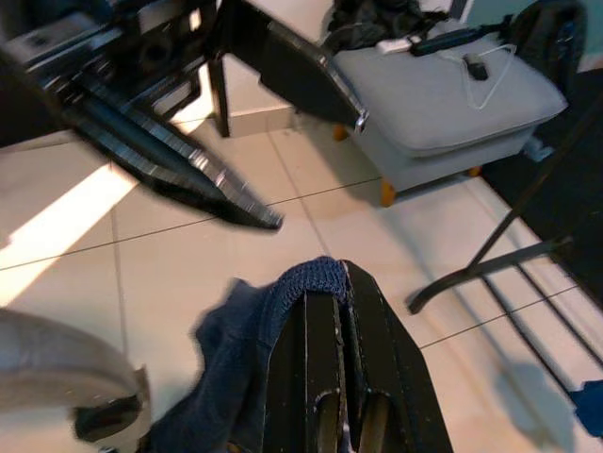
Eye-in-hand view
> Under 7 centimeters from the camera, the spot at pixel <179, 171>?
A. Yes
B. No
B
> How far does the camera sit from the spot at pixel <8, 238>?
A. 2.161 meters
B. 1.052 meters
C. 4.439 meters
B
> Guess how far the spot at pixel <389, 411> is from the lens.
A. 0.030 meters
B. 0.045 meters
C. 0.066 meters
C
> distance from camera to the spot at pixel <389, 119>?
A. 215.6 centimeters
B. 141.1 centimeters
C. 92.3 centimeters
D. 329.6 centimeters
C
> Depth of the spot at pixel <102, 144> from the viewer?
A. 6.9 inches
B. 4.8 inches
B
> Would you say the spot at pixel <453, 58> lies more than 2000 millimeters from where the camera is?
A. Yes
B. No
B
